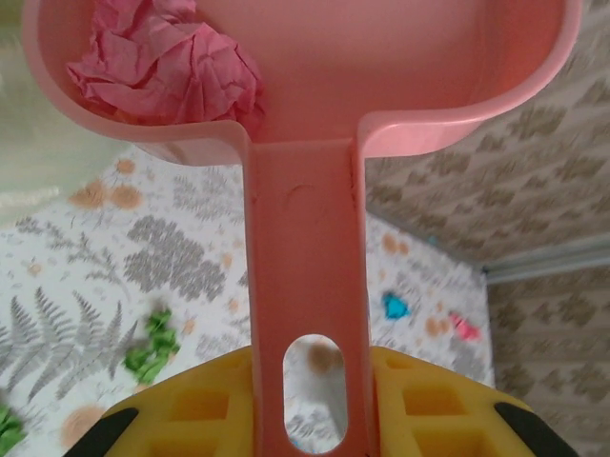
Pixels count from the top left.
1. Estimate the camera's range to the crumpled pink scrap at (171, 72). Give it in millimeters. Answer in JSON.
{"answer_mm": 111}
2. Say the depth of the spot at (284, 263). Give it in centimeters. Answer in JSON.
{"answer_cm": 8.0}
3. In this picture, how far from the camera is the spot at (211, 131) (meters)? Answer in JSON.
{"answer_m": 0.079}
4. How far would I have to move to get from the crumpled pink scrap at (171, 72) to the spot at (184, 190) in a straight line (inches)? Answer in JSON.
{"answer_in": 15.1}
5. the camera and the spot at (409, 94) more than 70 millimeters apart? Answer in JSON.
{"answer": true}
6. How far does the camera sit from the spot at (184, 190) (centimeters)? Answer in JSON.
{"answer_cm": 47.6}
